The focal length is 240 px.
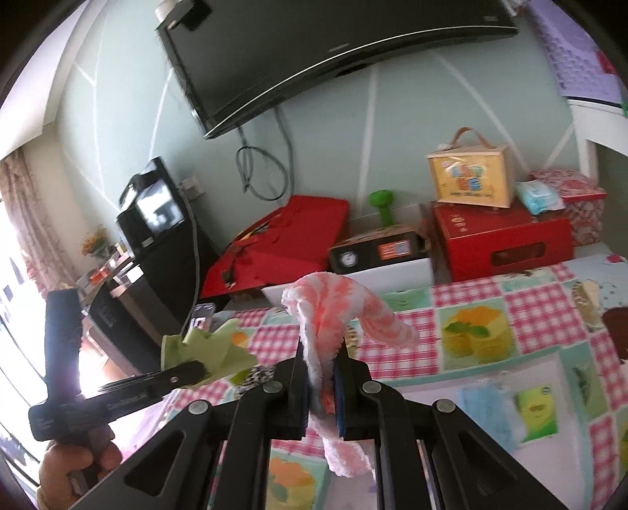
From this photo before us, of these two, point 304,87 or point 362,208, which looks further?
point 362,208

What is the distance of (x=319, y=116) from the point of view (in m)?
0.583

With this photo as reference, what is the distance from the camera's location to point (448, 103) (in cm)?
44.3

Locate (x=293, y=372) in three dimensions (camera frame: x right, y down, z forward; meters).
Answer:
(-0.010, 0.038, 0.091)

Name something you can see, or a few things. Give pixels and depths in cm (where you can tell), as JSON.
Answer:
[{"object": "green cloth", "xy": [204, 349], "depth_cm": 20.8}, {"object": "blue mask", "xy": [491, 408], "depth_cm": 16.1}, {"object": "towel", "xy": [334, 310]}]

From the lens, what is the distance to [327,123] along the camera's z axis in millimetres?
591

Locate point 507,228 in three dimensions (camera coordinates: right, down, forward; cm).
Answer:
(37.9, -9.7, 36.8)

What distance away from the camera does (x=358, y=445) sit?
0.102 metres

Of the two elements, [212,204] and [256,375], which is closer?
[256,375]

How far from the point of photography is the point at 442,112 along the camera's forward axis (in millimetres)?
465

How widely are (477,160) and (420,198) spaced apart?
246 mm

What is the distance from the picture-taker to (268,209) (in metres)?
0.809

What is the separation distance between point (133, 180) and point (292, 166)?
0.579 m

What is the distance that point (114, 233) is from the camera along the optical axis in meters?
1.331

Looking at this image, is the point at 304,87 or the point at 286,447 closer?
the point at 286,447

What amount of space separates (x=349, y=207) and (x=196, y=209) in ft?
2.186

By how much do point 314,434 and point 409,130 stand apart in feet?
2.314

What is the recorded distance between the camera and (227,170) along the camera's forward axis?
2.531ft
